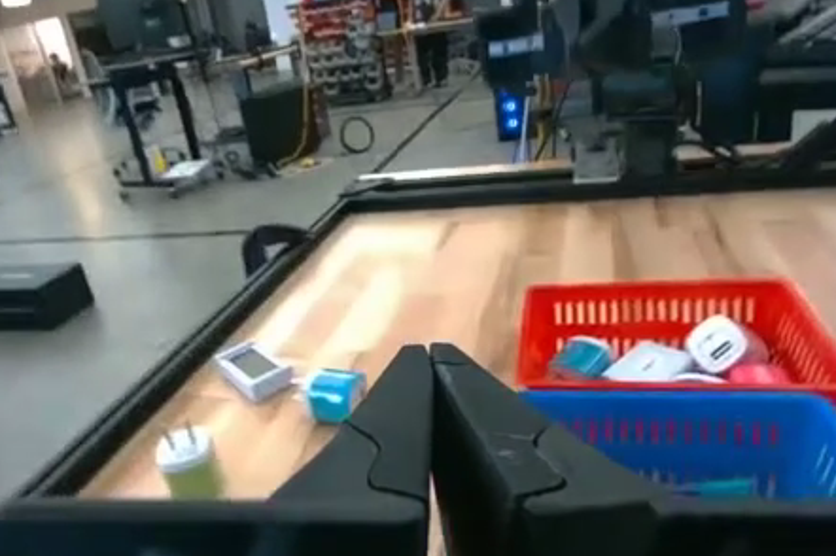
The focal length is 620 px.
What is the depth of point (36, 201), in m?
4.839
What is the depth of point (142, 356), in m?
2.281
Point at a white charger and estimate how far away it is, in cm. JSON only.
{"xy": [727, 347], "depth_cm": 33.8}
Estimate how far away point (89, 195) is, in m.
4.718
